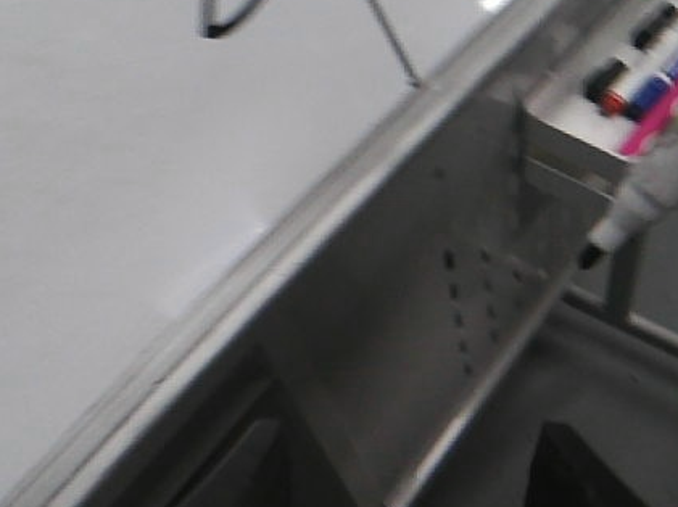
Query: How far is the surface at <632, 406> from me, looking through this camera in centimetres? No need to be exact. Say it as you would aloud.
Result: One hundred eight centimetres.
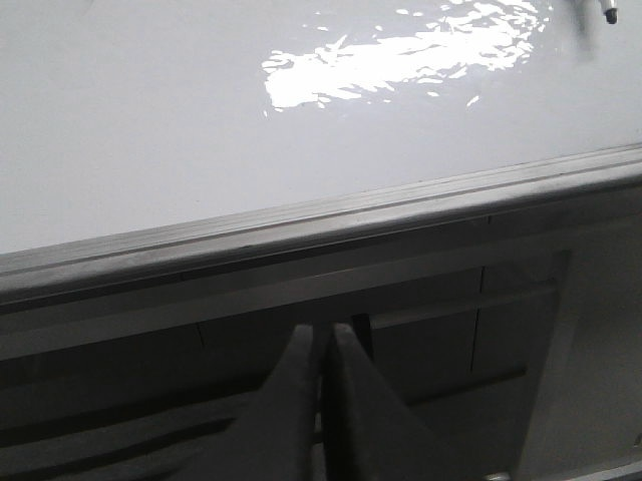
Query: How far is the surface at <558, 172> from me, looking through this camera in centimetres? No need to be exact. Say it as you would aloud.
Result: Twenty-six centimetres.
